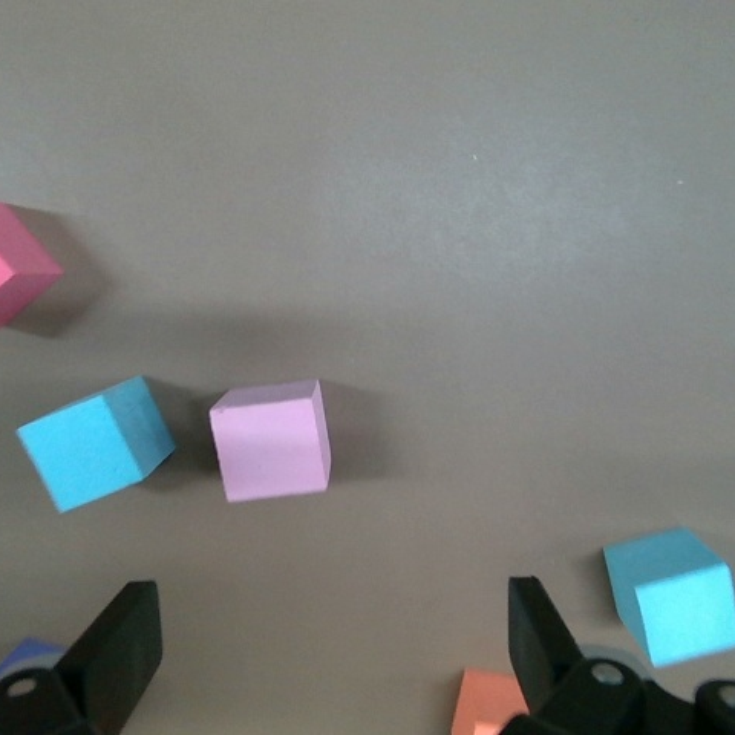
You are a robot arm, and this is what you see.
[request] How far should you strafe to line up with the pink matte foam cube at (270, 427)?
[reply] 5.0 cm left
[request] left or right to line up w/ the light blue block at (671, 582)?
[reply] Right
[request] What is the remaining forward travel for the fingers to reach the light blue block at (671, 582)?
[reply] 20.0 cm
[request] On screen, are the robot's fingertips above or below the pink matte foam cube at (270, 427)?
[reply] Below
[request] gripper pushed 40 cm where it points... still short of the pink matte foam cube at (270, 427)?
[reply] No
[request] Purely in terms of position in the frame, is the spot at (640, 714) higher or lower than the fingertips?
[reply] Lower
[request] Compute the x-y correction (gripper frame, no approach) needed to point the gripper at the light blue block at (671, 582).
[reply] 20.3 cm right, then 10.0 cm down
